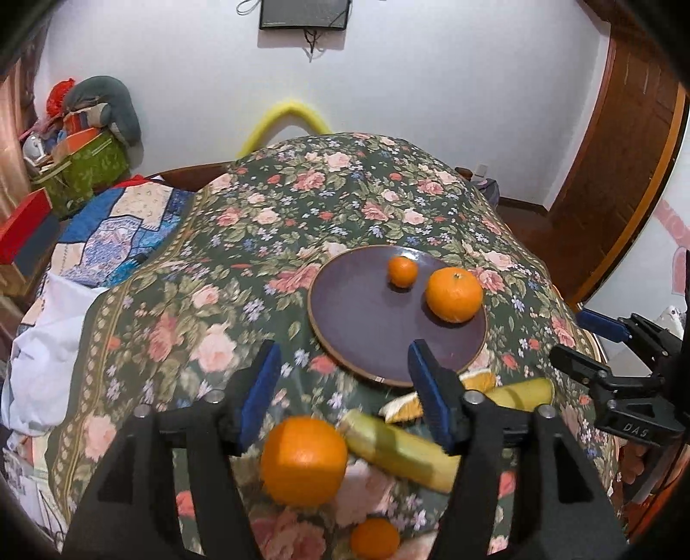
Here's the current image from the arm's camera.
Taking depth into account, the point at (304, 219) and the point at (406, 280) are 207 mm apart.
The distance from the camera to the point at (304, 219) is 415 mm.
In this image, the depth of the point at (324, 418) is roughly 193 mm.
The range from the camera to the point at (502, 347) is 251 mm.
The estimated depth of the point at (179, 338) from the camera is 212 mm.
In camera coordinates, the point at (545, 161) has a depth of 1466 mm.
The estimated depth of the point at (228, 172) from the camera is 518 mm.
